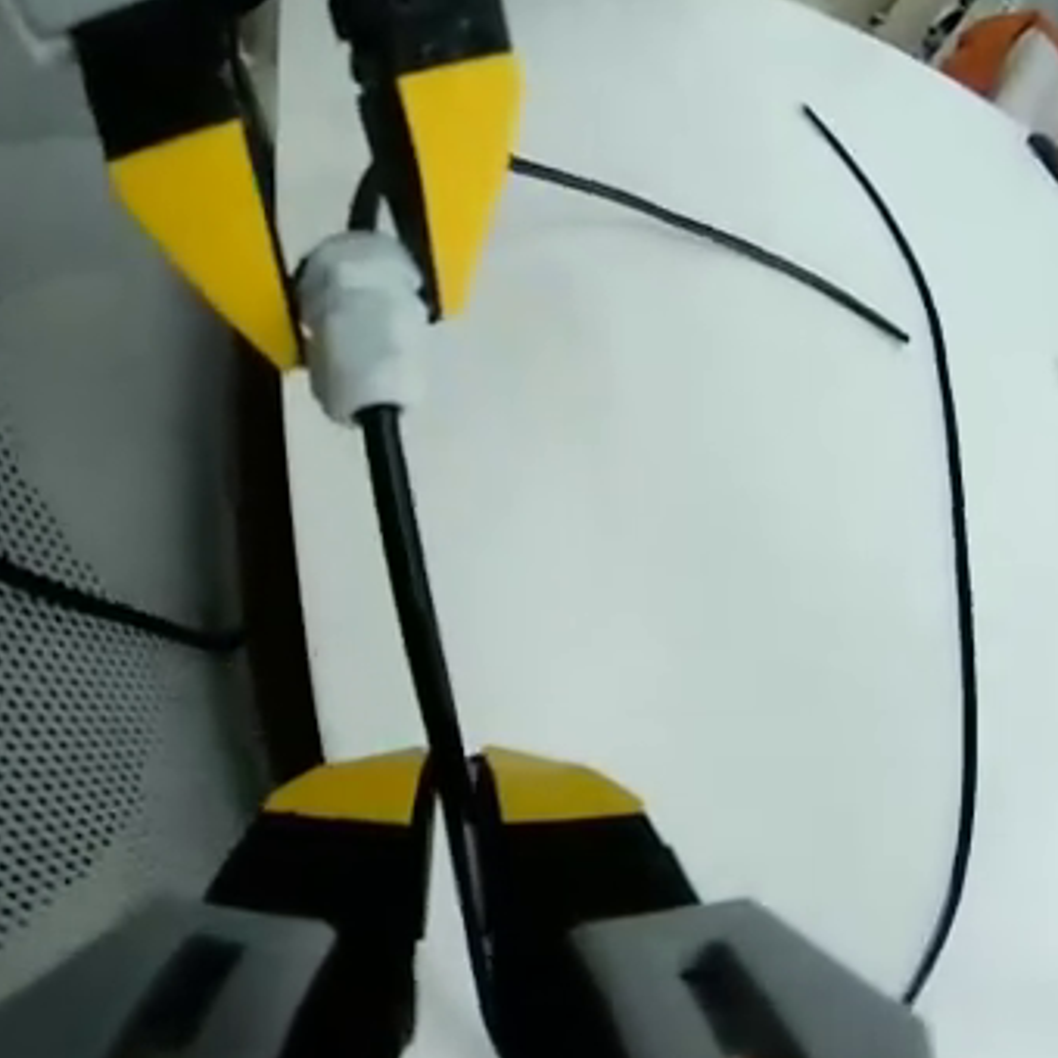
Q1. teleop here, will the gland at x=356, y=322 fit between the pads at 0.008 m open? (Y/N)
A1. N

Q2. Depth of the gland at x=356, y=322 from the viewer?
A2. Approx. 3.9 in

